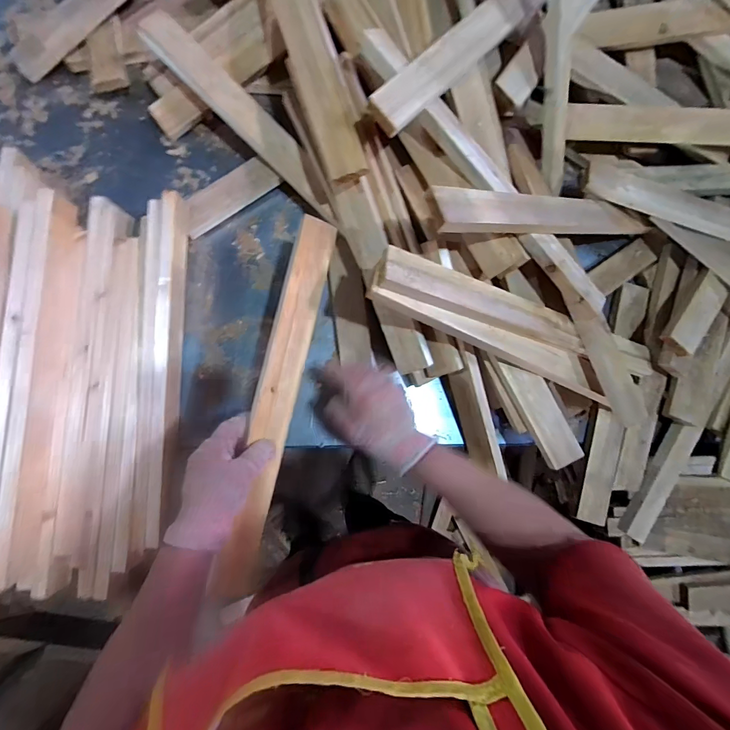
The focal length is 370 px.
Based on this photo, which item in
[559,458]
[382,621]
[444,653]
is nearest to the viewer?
[444,653]

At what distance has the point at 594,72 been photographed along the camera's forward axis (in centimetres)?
65.5

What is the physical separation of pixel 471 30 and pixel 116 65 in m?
0.543

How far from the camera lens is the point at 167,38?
545 mm

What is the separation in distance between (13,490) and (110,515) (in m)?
0.111

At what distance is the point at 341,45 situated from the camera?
580mm

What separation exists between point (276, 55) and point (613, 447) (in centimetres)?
86.0

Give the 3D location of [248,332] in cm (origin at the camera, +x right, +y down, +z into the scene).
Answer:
(-18.6, -5.1, 59.5)

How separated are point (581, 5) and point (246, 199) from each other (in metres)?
0.595

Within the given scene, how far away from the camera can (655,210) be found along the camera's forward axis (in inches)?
24.90

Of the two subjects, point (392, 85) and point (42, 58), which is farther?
point (42, 58)

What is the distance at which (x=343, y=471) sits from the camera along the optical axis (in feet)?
4.463

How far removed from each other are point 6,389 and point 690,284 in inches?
40.72

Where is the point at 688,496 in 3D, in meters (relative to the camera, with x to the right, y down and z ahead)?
(0.728, 0.295, 0.839)

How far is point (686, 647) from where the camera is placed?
22.7cm

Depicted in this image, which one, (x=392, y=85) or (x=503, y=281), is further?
(x=503, y=281)

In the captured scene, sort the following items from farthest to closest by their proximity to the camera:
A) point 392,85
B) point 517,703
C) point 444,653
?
point 392,85 → point 444,653 → point 517,703

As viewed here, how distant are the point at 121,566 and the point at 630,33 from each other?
116.1cm

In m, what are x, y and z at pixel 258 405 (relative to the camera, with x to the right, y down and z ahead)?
(-0.135, 0.052, 0.473)

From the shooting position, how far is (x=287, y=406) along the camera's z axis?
19.24 inches

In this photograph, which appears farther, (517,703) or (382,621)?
(382,621)

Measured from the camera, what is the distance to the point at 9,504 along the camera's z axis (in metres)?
0.455

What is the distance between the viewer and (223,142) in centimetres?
63.3
